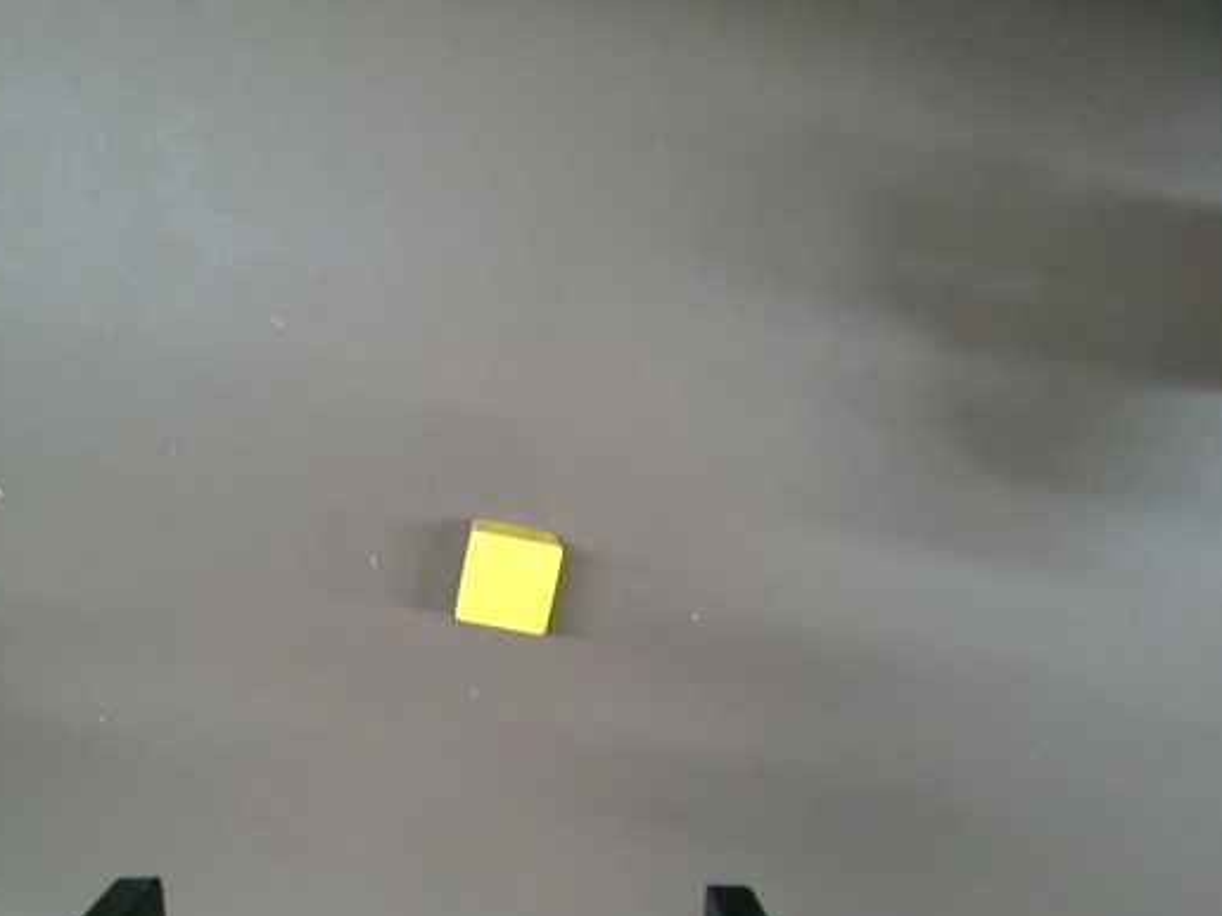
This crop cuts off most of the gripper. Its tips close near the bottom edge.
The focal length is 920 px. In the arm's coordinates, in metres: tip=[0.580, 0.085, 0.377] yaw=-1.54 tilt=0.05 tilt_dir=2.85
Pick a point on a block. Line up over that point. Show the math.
Block: at (508, 575)
Where the gripper would land: (486, 586)
Gap right in the picture ≈ 0.012 m
Gap up in the picture ≈ 0.006 m
Picture right, in the arm's axes = (cos(yaw), sin(yaw)) = (cos(-1.54), sin(-1.54)) = (0.031, -1.000)
Picture up, in the arm's axes = (-sin(yaw), cos(yaw)) = (1.000, 0.031)
Move = gap right × picture right + gap up × picture up = 0.012 × (0.031, -1.000) + 0.006 × (1.000, 0.031) = (0.006, -0.012) m
Target = tip + move = (0.580, 0.085) + (0.006, -0.012) = (0.586, 0.073) m
Distance to move = √(0.006² + (-0.012)²) = 0.013 m
Lined up already (within 0.02 m)? 0.013 < 0.02, so yes
